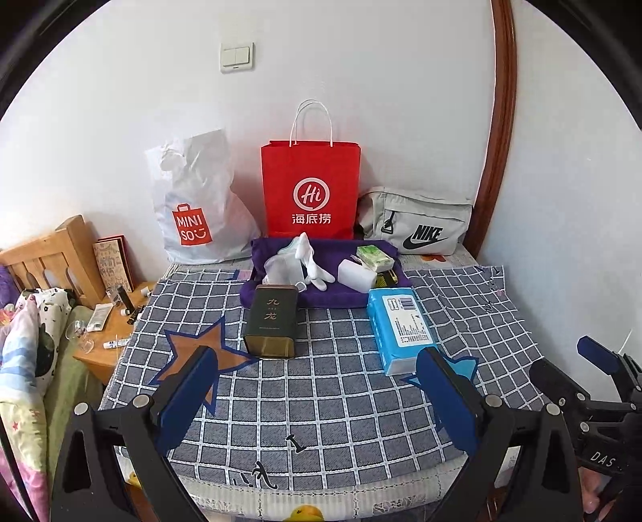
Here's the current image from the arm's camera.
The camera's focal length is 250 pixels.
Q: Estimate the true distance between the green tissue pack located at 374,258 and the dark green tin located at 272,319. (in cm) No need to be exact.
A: That's roughly 27 cm.
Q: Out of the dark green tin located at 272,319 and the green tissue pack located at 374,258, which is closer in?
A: the dark green tin
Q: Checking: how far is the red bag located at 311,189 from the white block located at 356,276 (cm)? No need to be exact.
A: Close to 23 cm.
